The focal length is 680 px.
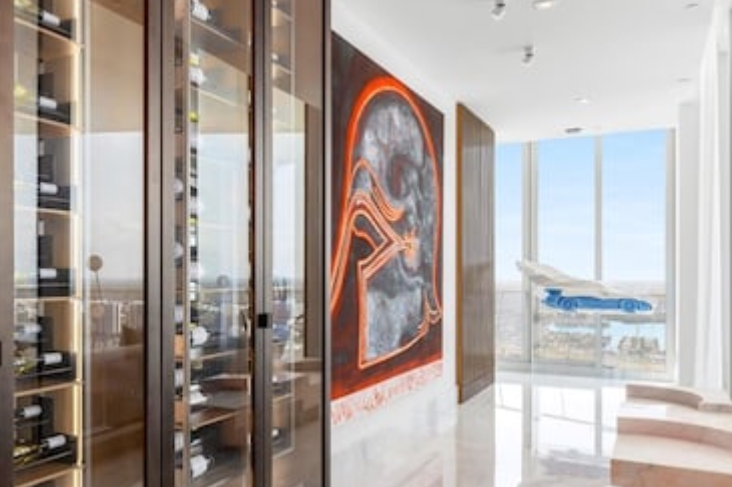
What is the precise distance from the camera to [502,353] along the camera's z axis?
10.5 meters

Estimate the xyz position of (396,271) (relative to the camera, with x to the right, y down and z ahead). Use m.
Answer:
(0.24, 0.24, 5.67)

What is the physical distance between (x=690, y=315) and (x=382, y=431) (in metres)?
5.15

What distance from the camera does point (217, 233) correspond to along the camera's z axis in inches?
108

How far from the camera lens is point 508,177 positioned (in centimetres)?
1054

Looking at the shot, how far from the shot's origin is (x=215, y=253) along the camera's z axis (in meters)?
2.73

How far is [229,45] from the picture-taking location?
9.38 ft

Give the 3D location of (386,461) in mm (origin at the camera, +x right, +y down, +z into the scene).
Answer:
(141, 1625, 5018)

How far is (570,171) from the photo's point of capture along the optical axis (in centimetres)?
1030

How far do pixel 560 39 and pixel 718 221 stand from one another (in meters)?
2.11

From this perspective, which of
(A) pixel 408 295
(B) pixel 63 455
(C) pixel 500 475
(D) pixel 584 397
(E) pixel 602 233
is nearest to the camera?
(B) pixel 63 455

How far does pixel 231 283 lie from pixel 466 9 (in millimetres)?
3033

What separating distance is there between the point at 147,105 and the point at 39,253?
2.13ft

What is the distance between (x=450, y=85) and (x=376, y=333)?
2.85 metres

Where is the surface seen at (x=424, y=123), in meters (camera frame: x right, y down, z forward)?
(0.52, -1.11, 6.48)

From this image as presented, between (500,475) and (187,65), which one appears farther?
(500,475)

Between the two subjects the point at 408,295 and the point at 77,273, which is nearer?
the point at 77,273

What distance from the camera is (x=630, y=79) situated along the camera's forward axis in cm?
694

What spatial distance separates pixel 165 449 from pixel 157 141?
1.07 metres

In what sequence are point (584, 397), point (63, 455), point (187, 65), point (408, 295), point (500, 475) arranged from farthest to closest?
point (584, 397) > point (408, 295) > point (500, 475) > point (187, 65) > point (63, 455)

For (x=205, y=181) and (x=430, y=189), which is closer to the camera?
(x=205, y=181)

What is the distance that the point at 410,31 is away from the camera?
5.35m

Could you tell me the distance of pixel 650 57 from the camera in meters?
6.25
